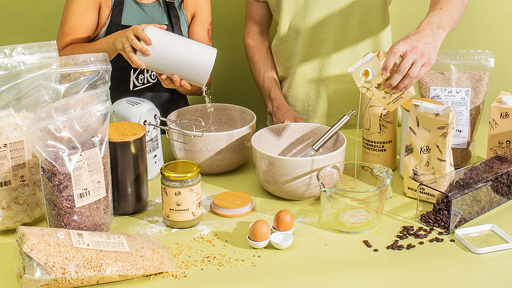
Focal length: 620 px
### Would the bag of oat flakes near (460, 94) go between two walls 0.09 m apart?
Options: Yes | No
No

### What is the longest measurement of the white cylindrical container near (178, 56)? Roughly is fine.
0.2 m

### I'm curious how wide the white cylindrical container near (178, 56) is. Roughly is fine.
0.1 m

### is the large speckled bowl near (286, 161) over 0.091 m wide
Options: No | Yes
Yes

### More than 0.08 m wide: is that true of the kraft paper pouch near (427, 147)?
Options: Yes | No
Yes

